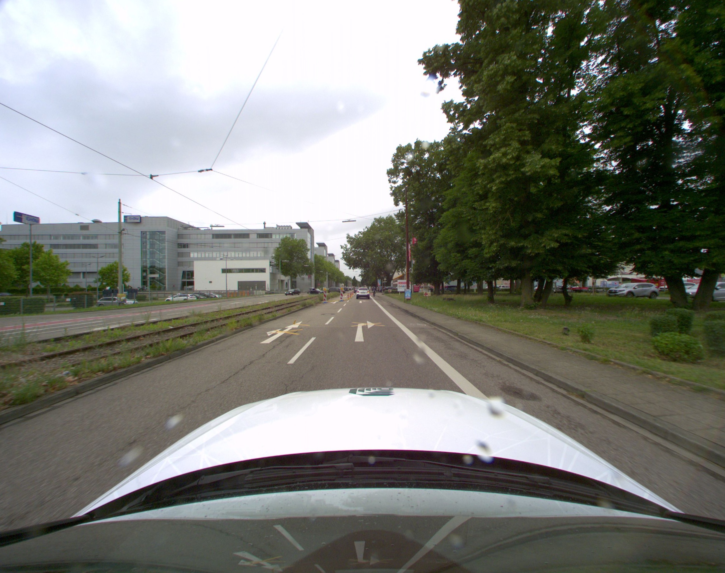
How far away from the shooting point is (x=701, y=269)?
11.9 meters

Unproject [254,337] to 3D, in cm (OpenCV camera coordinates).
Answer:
(-371, 172, 892)

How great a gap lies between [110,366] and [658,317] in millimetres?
12553

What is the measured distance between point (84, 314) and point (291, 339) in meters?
23.3

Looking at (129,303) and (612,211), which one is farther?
(129,303)

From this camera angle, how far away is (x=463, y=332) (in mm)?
8825

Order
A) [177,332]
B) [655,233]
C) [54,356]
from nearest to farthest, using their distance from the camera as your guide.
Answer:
[54,356], [177,332], [655,233]

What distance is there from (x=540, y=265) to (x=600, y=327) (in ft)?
23.6

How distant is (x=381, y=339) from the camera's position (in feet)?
26.7

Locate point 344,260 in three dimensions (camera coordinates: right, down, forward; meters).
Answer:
(-6.71, -7.03, 77.74)

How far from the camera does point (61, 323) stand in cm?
1534

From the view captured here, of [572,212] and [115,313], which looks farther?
[115,313]

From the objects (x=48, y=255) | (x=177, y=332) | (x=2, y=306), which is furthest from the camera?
(x=48, y=255)

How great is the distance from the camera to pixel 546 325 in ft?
33.3

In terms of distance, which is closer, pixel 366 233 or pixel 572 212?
pixel 572 212

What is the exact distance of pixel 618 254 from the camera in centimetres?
1423

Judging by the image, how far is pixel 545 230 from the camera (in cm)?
1695

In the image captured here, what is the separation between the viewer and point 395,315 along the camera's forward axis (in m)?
16.0

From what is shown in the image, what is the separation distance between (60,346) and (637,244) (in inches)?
941

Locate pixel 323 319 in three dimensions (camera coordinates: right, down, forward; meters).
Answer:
(-2.22, 1.72, 13.71)

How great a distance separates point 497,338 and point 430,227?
114 feet

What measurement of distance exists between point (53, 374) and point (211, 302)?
113 ft

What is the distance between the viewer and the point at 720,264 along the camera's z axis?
11.9 metres
